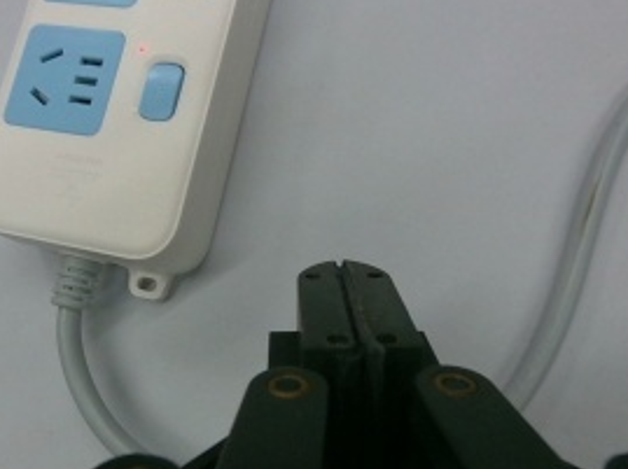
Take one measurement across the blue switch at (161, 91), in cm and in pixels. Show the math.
Real size ≈ 1.7 cm
Edge pixels: (155, 119), (168, 65)
Size in the image = √((168 - 155)² + (119 - 65)²) = 56 px
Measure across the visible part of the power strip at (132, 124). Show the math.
Real size ≈ 7.4 cm
Edge pixels: (1, 92), (232, 149)
Size in the image = √((232 - 1)² + (149 - 92)²) = 238 px
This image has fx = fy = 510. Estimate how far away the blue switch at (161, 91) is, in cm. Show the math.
Distance = focal length · real size / size in the image = 510 · 1.7 / 56 = 15.5 cm
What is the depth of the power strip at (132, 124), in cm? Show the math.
Distance = focal length · real size / size in the image = 510 · 7.4 / 238 = 15.9 cm
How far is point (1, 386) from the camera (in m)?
0.172
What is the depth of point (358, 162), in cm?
16.4
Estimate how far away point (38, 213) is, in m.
0.148
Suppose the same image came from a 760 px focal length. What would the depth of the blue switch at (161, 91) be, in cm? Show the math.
Distance = focal length · real size / size in the image = 760 · 1.7 / 56 = 23.1 cm
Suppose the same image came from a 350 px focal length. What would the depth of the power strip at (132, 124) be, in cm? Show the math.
Distance = focal length · real size / size in the image = 350 · 7.4 / 238 = 10.9 cm
